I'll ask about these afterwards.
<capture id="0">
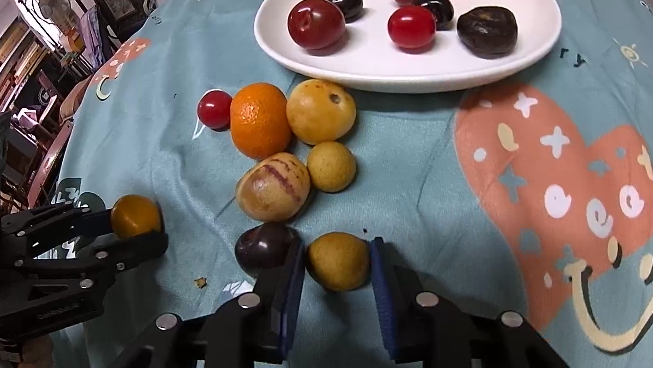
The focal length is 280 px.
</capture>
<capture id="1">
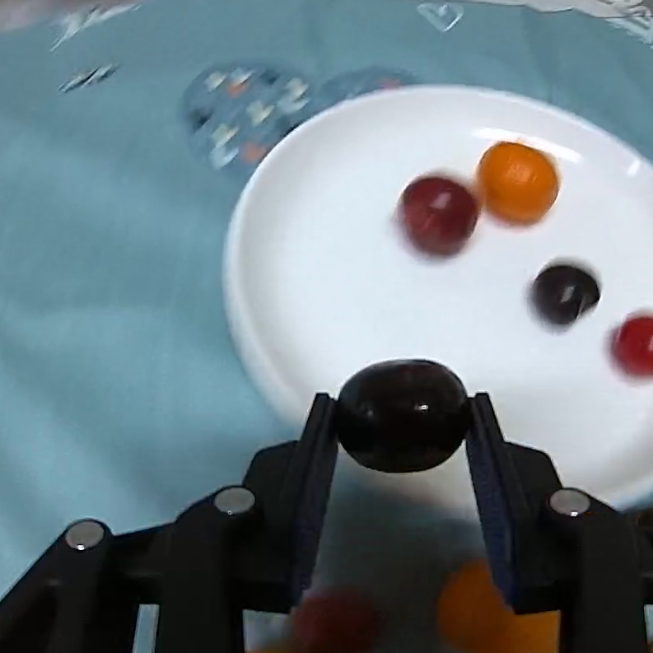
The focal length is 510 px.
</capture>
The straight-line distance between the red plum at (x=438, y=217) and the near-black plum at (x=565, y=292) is 0.069 m.
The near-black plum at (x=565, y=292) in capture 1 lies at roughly 0.227 m from the camera.
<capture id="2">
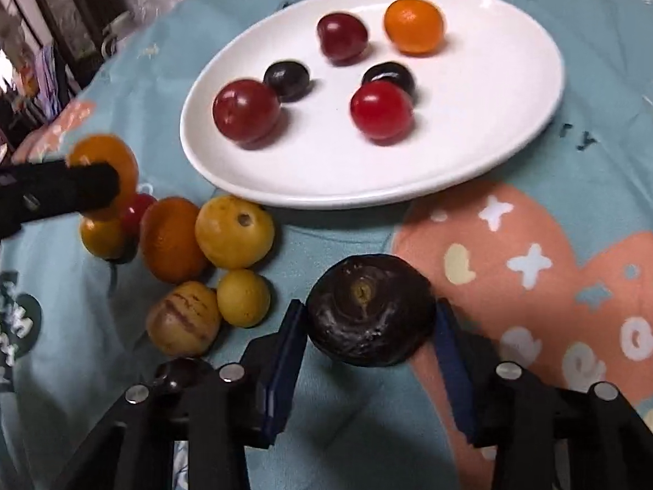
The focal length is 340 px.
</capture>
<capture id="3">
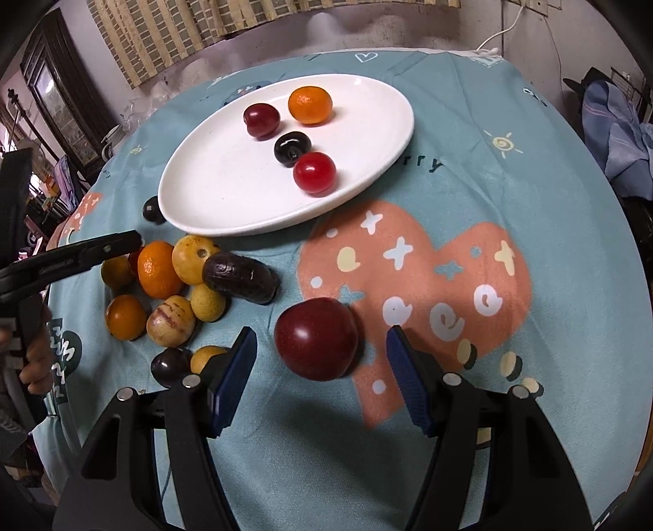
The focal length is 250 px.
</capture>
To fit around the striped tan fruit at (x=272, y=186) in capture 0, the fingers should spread 0.038 m.
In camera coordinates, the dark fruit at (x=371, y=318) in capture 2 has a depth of 0.108 m.
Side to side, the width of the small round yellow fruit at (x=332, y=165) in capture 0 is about 0.024 m.
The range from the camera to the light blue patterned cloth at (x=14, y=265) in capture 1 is 0.222 m.
